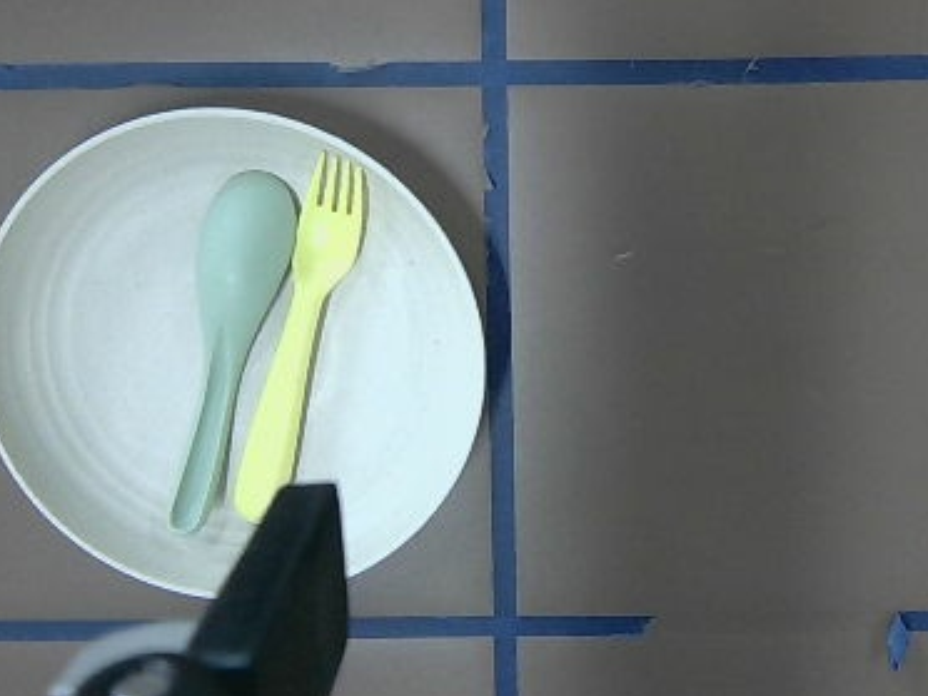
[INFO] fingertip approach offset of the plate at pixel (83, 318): 299 mm
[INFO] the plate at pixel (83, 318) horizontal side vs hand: Left
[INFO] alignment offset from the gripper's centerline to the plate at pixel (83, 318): Left by 229 mm and down by 61 mm
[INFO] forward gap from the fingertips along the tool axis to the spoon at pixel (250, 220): 291 mm
